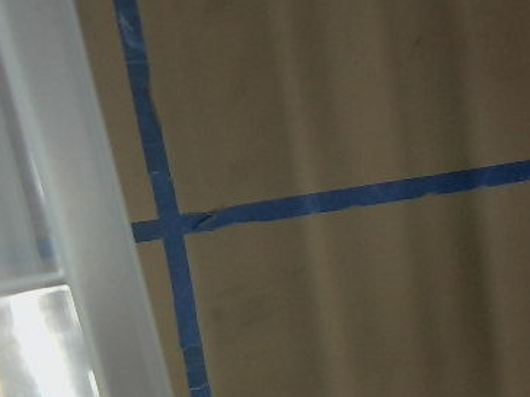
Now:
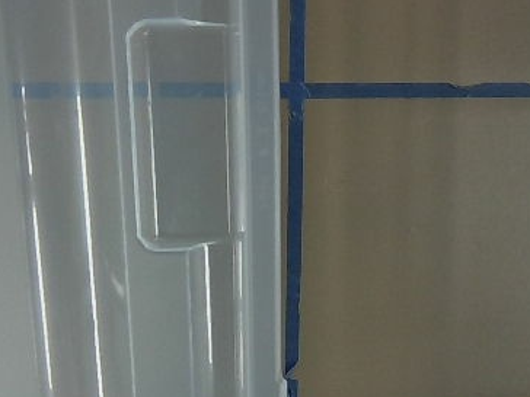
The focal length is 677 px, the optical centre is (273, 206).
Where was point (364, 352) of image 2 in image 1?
out of view
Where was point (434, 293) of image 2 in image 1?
out of view
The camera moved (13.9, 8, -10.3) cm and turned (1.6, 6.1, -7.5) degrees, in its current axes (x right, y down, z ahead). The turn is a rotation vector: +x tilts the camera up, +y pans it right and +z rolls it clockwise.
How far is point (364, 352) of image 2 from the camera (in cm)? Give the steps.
Same point in image 1: out of view, so can't triangulate
Depth ≈ 49.3 cm
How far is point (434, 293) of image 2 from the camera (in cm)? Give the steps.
Same point in image 1: out of view, so can't triangulate
Depth ≈ 48.8 cm
